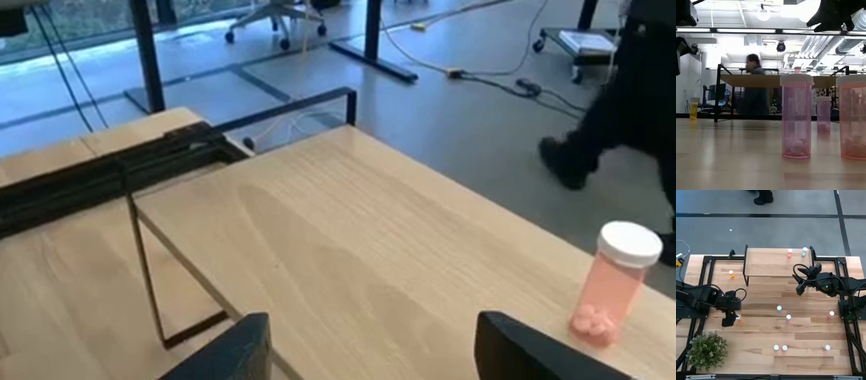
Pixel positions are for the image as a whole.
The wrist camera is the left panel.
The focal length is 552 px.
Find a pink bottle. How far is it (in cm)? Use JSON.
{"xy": [612, 280], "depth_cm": 26.2}
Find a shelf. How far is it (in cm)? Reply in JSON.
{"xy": [456, 297], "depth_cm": 30.7}
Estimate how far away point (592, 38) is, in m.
3.235
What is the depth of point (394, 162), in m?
0.427
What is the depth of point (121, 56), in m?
3.351
